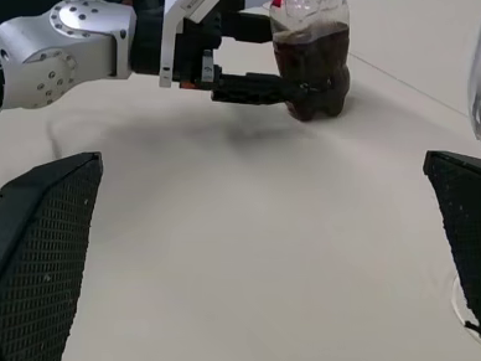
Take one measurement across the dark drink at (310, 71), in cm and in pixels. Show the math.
True span ≈ 5.8 cm
Endpoints: (281, 76), (346, 65)
Span in the image = sqrt((346 - 281)^2 + (76 - 65)^2) = 66 px
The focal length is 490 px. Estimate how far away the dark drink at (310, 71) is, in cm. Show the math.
Distance from the camera = focal length * true span / span in the image = 490 * 5.8 / 66 = 43.1 cm
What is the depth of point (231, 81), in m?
0.41
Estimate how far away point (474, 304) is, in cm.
8.5
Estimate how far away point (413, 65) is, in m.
0.50
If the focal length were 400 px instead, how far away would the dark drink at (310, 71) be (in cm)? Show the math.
Distance from the camera = focal length * true span / span in the image = 400 * 5.8 / 66 = 35.2 cm
